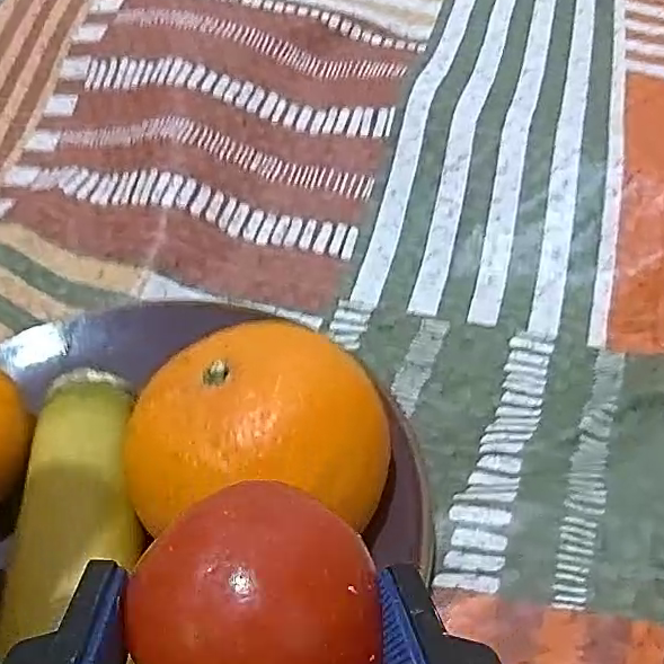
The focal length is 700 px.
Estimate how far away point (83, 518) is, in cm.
17.2
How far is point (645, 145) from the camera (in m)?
0.255
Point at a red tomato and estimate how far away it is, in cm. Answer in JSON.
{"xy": [250, 616], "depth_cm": 9.8}
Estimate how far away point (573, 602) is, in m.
0.158
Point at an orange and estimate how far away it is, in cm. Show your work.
Pixel: (256, 403)
Edge pixels: (126, 430), (388, 423)
Apparent span = √((388 − 126)² + (430 − 423)²) = 262 px
True span ≈ 6.4 cm
Distance = focal length × true span ÷ apparent span = 700 × 6.4 ÷ 262 = 17.1 cm
